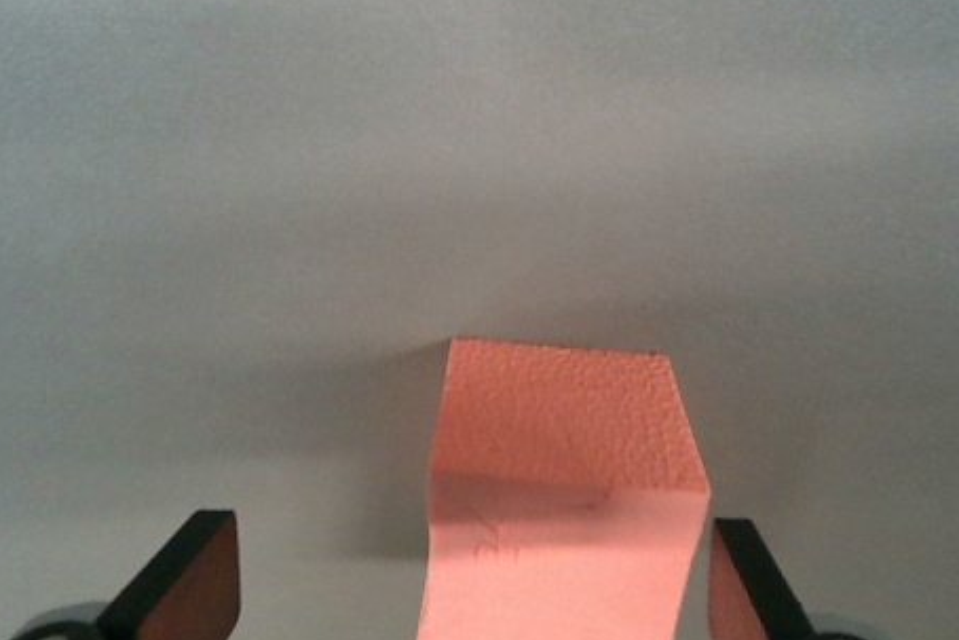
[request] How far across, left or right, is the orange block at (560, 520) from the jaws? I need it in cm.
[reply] Right: 1.7 centimetres
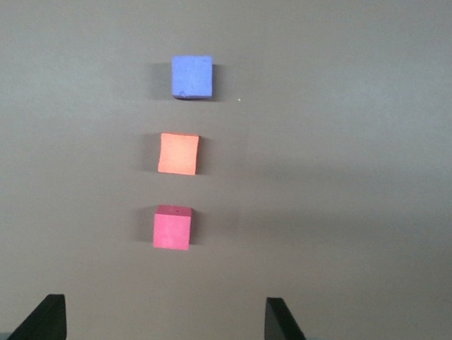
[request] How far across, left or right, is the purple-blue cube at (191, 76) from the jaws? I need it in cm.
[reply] Right: 1.7 centimetres
